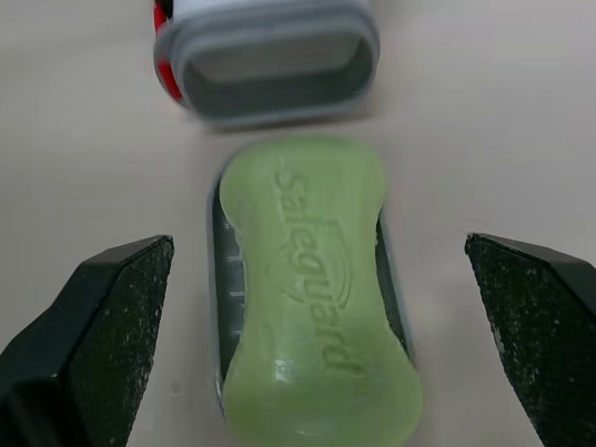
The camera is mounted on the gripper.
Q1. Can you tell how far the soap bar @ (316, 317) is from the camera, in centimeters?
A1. roughly 10.2 cm

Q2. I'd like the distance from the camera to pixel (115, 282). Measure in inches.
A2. roughly 2.7 in

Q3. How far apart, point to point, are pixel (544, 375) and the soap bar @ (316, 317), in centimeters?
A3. roughly 4.6 cm

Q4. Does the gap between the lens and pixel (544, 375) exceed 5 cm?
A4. yes

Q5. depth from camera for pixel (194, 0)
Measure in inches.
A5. roughly 4.9 in

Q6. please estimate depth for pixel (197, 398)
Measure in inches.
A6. roughly 4.5 in

